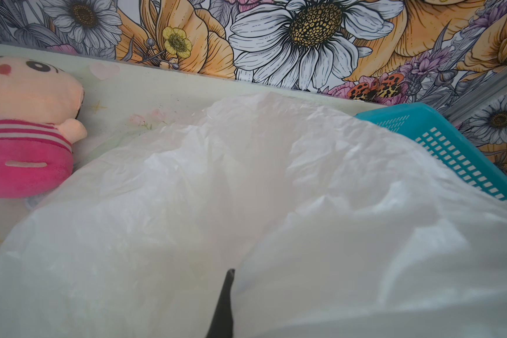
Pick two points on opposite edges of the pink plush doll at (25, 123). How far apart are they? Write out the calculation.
True size ≈ 16.7 cm
Opposite edges: (25, 58), (25, 196)
Apparent size = 196 - 58 = 138 px
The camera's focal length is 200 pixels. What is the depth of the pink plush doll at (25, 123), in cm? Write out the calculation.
Distance from the camera = focal length * true size / apparent size = 200 * 16.7 / 138 = 24.2 cm
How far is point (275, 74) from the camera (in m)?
0.49
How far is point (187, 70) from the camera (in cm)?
46.7
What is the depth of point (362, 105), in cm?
54.1
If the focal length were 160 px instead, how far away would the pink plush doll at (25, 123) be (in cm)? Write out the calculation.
Distance from the camera = focal length * true size / apparent size = 160 * 16.7 / 138 = 19.4 cm
